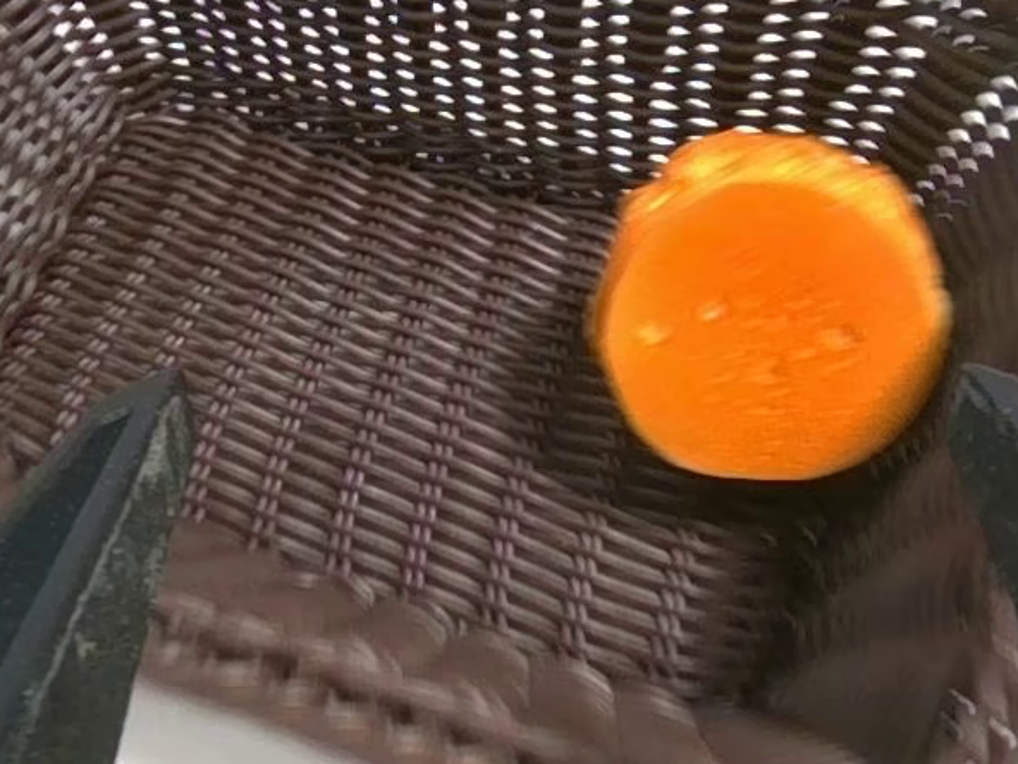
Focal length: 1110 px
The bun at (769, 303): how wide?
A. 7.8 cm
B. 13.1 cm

A

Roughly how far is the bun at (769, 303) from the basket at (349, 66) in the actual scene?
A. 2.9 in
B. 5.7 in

B

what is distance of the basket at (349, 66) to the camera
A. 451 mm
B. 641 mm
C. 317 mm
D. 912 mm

C

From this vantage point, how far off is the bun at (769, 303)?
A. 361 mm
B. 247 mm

B

